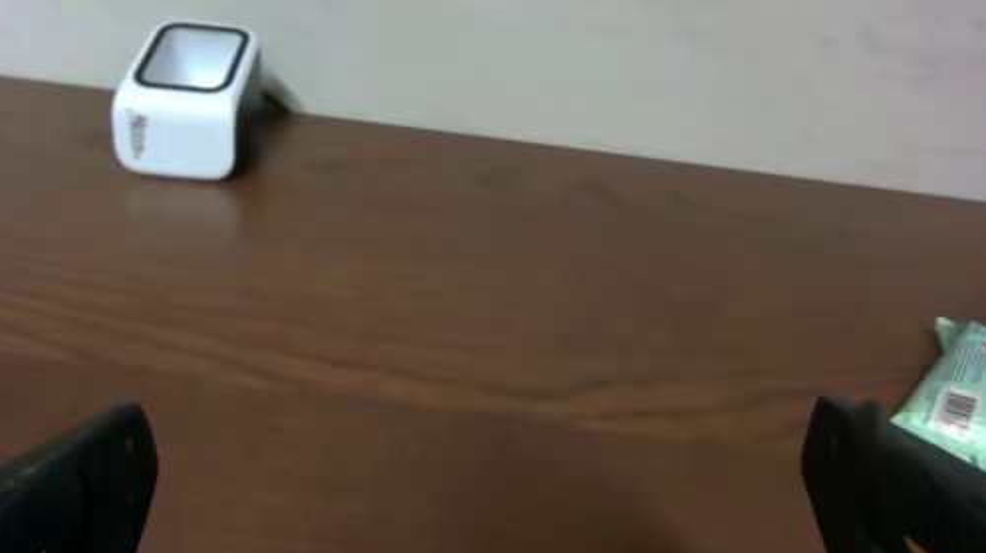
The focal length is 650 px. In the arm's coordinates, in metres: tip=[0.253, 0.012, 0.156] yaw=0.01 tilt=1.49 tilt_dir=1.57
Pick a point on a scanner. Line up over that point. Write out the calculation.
Scanner: at (191, 102)
Going straight down, the gripper lands: below the picture
Gap right in the picture ≈ -0.188 m
Gap up in the picture ≈ 0.365 m
Picture right, in the arm's axes = (cos(yaw), sin(yaw)) = (cos(0.01), sin(0.01)) = (1.000, 0.010)
Picture up, in the arm's axes = (-sin(yaw), cos(yaw)) = (-0.010, 1.000)
Move = gap right · picture right + gap up · picture up = -0.188 · (1.000, 0.010) + 0.365 · (-0.010, 1.000) = (-0.192, 0.363) m
New position = tip + move = (0.253, 0.012) + (-0.192, 0.363) = (0.061, 0.375) m
Length of the move = √((-0.192)² + 0.363²) = 0.411 m
Already lined up (within 0.02 m)? 0.411 ≥ 0.02, so no
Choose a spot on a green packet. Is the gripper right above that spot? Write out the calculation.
Green packet: at (971, 393)
Going straight down, the gripper lands: below the picture
Gap right in the picture ≈ 0.276 m
Gap up in the picture ≈ 0.185 m
Picture right, in the arm's axes = (cos(yaw), sin(yaw)) = (cos(0.01), sin(0.01)) = (1.000, 0.010)
Picture up, in the arm's axes = (-sin(yaw), cos(yaw)) = (-0.010, 1.000)
Move = gap right · picture right + gap up · picture up = 0.276 · (1.000, 0.010) + 0.185 · (-0.010, 1.000) = (0.274, 0.188) m
New position = tip + move = (0.253, 0.012) + (0.274, 0.188) = (0.527, 0.200) m
Length of the move = √(0.274² + 0.188²) = 0.332 m
Lined up (within 0.02 m)? 0.332 ≥ 0.02, so no
